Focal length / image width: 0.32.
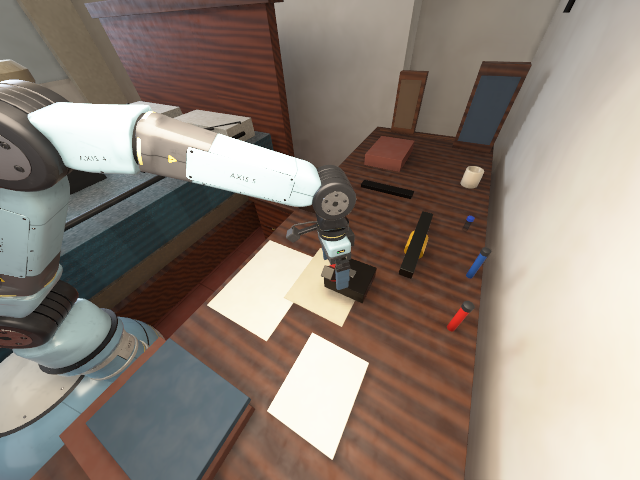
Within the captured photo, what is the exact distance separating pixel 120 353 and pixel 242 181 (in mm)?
758

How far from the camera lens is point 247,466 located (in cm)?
50.7

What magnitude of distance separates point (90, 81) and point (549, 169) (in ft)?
16.107

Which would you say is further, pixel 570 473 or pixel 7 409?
pixel 7 409

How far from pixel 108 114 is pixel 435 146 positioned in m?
1.717

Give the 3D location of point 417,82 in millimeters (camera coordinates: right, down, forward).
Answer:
(632, -1020, 1501)

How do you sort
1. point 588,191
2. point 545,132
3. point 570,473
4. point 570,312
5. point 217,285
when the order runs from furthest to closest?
1. point 217,285
2. point 545,132
3. point 588,191
4. point 570,312
5. point 570,473

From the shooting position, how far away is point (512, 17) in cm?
158.8

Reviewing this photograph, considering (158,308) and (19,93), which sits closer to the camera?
(19,93)

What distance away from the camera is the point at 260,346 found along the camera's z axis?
688 mm

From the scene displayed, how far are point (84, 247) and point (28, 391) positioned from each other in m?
0.686

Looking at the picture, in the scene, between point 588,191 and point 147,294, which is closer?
point 588,191

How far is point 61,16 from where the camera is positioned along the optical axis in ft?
9.041

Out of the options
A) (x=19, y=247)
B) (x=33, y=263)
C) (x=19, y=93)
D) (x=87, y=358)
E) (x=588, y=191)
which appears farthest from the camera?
(x=87, y=358)

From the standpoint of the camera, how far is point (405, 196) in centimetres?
116.4

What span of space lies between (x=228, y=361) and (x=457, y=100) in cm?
252.7

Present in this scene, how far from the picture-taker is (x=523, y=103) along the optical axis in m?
1.468

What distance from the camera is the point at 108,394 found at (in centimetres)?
58.8

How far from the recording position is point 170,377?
0.586 m

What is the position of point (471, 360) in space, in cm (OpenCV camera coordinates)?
(41.3, 32.9, 63.2)

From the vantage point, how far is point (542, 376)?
47.1 cm

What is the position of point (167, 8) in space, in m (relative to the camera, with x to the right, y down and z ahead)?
(-1.143, -1.736, 1.738)

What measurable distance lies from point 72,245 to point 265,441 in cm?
127.8
